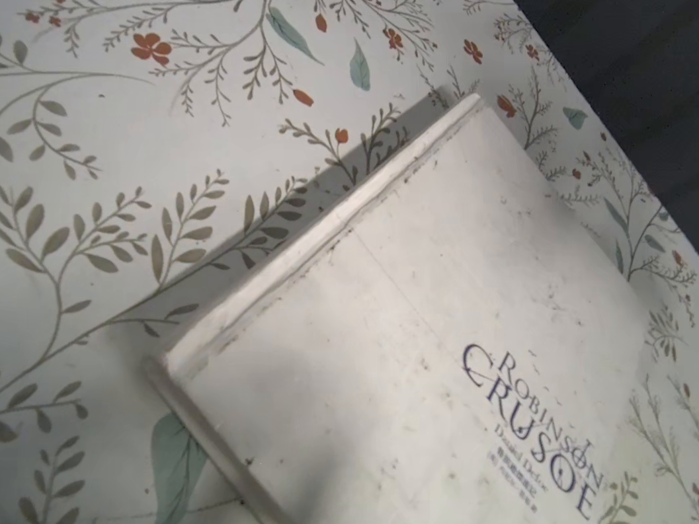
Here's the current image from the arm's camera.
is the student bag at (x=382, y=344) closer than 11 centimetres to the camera I can't tell, because I don't see any student bag.
Where in the image do you see a white book titled Robinson Crusoe, and how far from the camera (in cm)? (x=413, y=353), 16.1 centimetres
